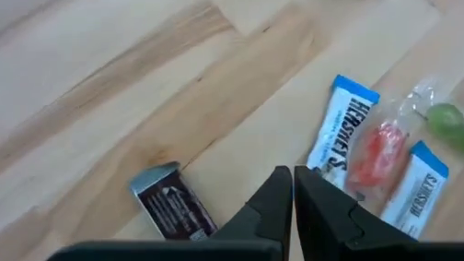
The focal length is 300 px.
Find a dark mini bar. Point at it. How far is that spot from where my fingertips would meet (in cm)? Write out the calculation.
Where the fingertips would meet: at (293, 178), depth ≈ 11.0 cm
Dark mini bar: at (171, 203), depth ≈ 17.7 cm
Ahead = object depth − fingertip depth = 17.7 − 11.0 = 6.7 cm
Right of the fingertips ≈ -6.6 cm
Down from the fingertips ≈ 2.7 cm
Distance = √(ahead² + right² + down²) = √(6.7² + (-6.6)² + 2.7²) = 9.8 cm
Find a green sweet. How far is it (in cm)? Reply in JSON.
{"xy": [452, 124], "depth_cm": 22.2}
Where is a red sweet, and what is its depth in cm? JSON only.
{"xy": [379, 153], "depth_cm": 20.2}
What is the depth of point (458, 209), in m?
0.212
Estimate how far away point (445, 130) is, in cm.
22.0
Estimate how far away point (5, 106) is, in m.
0.176
